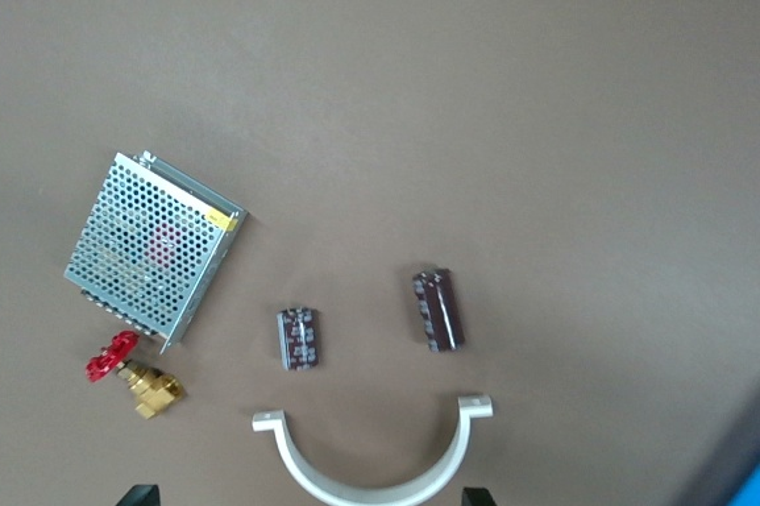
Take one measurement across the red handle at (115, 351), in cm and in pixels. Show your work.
True span ≈ 5.2 cm
Opposite edges: (88, 377), (135, 333)
Span in the image = √((135 − 88)² + (377 − 333)²) = 64 px
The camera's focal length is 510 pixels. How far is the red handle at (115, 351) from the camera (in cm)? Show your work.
Depth = focal length × true span ÷ span in the image = 510 × 5.2 ÷ 64 = 41.4 cm
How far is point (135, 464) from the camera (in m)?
0.47
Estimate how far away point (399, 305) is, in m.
0.42
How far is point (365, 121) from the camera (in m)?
0.39
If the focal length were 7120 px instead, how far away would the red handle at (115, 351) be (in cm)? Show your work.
Depth = focal length × true span ÷ span in the image = 7120 × 5.2 ÷ 64 = 578.5 cm
